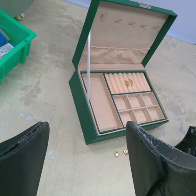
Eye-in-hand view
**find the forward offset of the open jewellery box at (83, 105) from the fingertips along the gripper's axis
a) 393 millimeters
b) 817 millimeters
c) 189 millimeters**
c

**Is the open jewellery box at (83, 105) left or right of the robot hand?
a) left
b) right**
a

